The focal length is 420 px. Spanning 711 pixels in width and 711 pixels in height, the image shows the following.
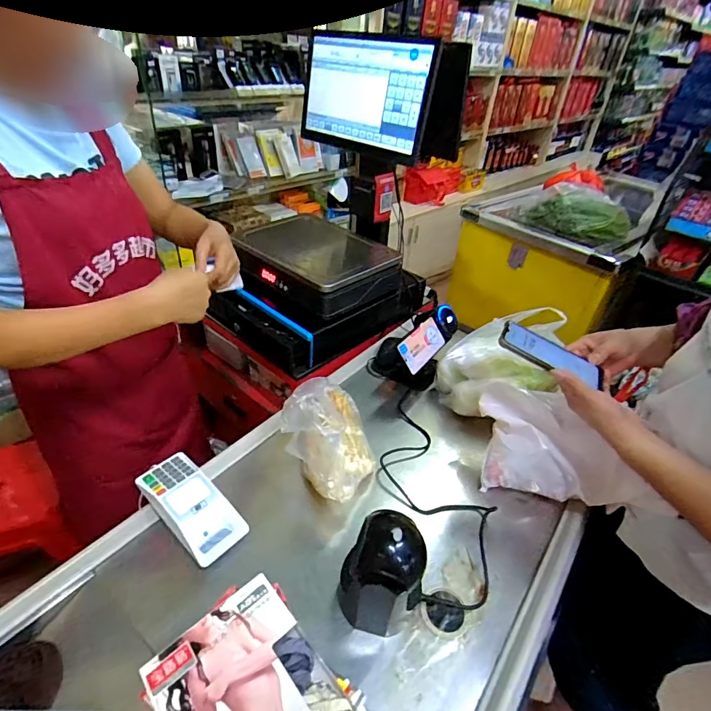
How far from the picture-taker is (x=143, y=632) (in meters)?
0.53

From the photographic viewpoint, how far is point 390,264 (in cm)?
98.7

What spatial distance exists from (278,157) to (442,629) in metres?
1.81

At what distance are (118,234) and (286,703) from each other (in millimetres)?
673

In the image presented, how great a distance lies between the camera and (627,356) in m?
0.67

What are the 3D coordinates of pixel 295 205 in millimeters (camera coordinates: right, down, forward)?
(-298, -747, 2100)

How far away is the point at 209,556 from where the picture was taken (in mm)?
585

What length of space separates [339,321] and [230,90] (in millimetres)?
1132

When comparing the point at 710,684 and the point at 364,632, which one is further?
the point at 710,684

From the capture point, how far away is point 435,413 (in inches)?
34.36

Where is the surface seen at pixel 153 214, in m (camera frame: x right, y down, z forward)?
(-0.385, -0.267, 0.802)

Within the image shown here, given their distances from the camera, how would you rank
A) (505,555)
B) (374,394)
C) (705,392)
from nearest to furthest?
(705,392)
(505,555)
(374,394)

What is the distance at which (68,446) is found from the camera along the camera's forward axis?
2.361 feet

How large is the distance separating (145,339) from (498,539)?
682 millimetres

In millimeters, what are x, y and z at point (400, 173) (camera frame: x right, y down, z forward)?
(258, -1049, 2430)

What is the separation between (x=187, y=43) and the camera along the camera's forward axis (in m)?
1.50

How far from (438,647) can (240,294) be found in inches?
30.43

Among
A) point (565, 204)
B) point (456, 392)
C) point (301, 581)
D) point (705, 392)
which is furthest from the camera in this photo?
point (565, 204)

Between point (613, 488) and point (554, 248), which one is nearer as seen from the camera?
point (613, 488)

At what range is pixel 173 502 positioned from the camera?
0.61 metres

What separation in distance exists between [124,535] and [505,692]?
1.791 ft

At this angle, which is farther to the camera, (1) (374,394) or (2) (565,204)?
(2) (565,204)

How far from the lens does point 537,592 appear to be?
0.60 meters
